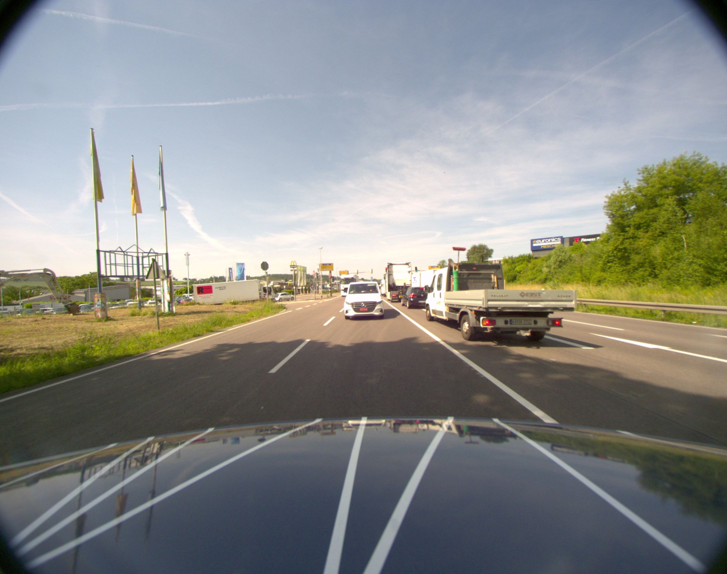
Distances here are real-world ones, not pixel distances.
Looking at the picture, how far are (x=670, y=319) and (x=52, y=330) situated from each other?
27.0m

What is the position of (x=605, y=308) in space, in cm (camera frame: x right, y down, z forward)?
(1524, 119, 1616)

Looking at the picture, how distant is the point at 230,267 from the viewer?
63.6 m

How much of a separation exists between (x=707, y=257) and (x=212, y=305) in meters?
40.9

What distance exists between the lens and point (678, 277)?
68.5 feet

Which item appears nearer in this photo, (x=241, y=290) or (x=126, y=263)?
(x=126, y=263)

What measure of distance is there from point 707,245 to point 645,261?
4.18 m

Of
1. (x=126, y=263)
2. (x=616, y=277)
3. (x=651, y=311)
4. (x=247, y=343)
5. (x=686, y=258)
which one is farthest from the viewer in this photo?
(x=616, y=277)

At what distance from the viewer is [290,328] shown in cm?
1099

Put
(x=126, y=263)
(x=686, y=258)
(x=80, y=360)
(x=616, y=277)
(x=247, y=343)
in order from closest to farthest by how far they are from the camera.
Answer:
(x=80, y=360) → (x=247, y=343) → (x=126, y=263) → (x=686, y=258) → (x=616, y=277)

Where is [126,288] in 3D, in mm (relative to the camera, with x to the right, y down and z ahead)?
(-72147, -288, 77317)

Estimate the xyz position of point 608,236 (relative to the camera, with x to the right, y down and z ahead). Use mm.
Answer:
(35418, -7782, 37075)

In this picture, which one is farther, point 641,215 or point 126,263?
point 641,215

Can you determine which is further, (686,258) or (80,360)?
(686,258)

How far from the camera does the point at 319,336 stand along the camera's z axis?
8991 millimetres

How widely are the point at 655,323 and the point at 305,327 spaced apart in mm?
15785

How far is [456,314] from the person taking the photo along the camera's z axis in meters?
8.36

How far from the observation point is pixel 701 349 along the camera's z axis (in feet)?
21.7

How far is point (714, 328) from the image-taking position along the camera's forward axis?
961 cm

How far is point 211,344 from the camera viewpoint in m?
8.37

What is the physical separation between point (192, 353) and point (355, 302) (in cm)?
657

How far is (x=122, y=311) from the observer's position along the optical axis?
20.3m

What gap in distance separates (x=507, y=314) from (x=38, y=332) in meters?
17.0
